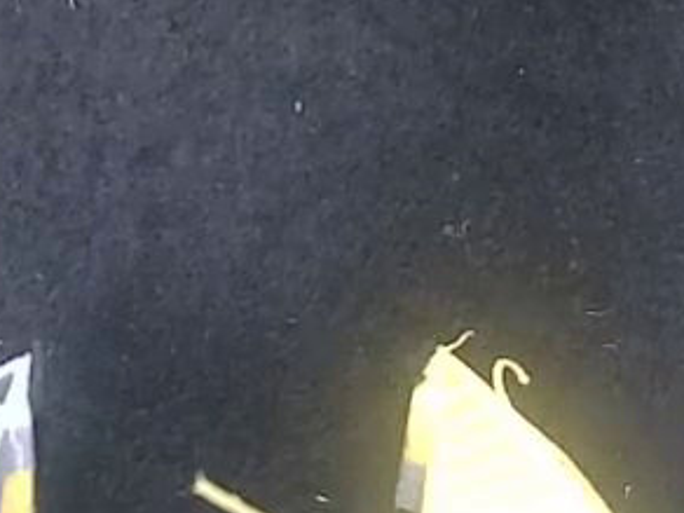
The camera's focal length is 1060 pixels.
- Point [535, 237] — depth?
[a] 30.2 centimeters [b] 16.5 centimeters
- [b]
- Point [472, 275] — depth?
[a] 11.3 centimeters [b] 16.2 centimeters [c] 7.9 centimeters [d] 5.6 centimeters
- [b]
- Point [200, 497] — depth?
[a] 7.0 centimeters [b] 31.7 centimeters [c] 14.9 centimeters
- [c]
